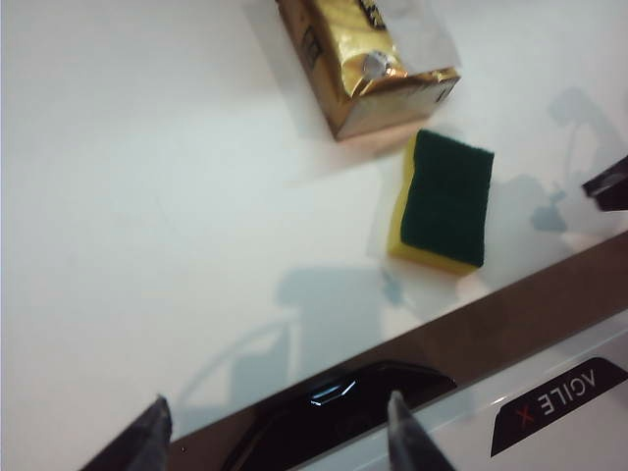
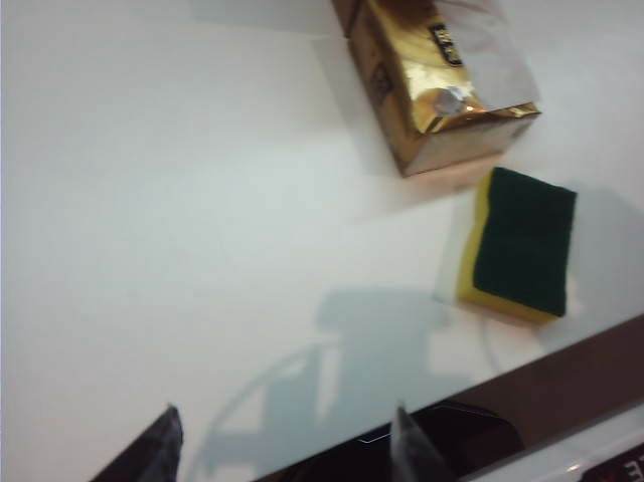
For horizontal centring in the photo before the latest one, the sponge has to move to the left.
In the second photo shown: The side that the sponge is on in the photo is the right.
